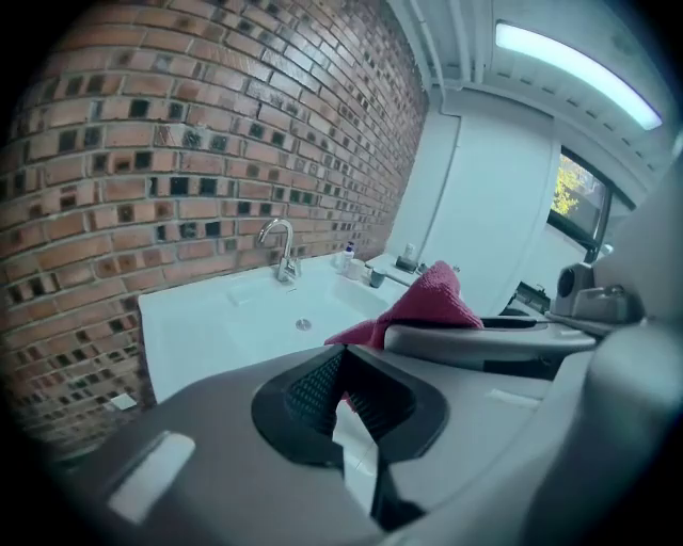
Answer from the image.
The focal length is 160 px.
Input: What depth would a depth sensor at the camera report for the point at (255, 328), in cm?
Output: Roughly 42cm
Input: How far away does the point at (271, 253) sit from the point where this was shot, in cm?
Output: Roughly 60cm
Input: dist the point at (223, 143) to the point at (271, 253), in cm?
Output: Roughly 41cm
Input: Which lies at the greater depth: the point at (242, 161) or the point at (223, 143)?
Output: The point at (242, 161)
